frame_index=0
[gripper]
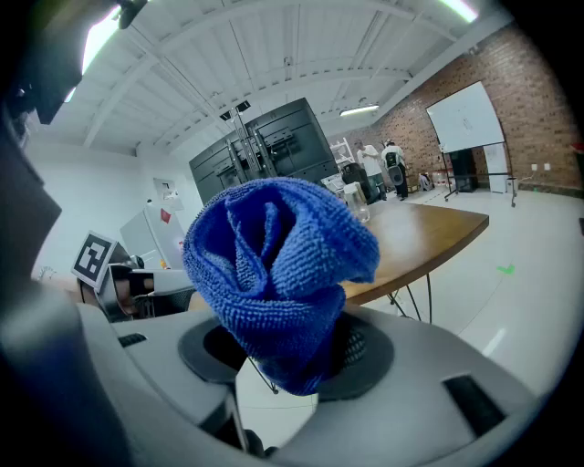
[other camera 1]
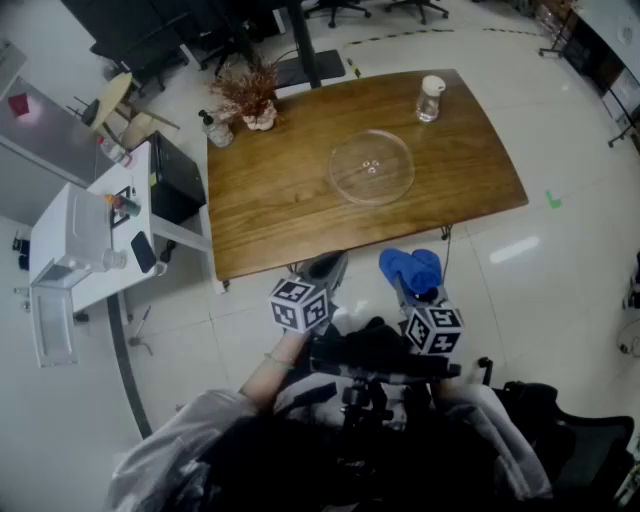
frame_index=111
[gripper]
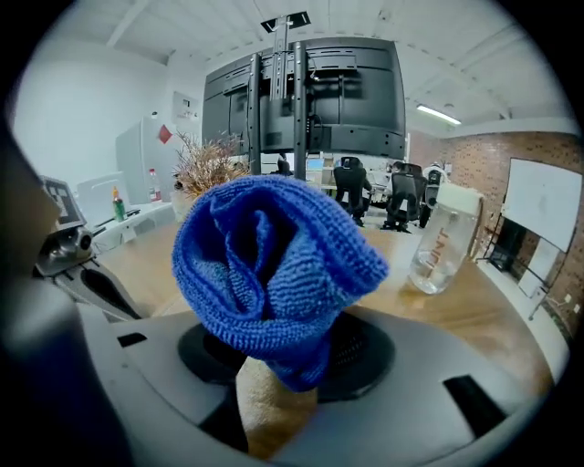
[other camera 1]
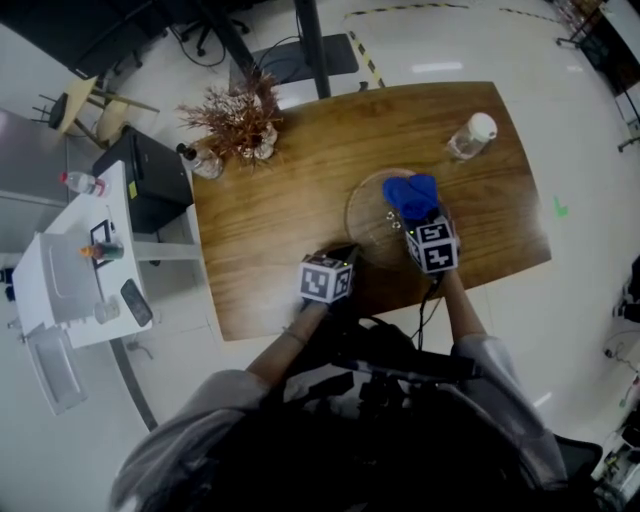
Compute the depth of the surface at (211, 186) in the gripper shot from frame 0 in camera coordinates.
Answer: 1.101 meters
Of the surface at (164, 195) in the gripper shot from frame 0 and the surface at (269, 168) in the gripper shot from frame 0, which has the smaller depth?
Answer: the surface at (269, 168) in the gripper shot from frame 0
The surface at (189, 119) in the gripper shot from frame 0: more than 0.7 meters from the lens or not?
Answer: yes
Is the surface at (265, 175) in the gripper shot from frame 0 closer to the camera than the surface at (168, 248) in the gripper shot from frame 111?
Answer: no
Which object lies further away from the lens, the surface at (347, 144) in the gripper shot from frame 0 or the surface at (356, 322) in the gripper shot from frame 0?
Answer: the surface at (347, 144) in the gripper shot from frame 0
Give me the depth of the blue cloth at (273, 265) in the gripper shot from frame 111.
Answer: 0.062 meters
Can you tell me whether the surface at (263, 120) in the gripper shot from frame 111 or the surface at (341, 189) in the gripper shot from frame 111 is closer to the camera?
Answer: the surface at (263, 120) in the gripper shot from frame 111
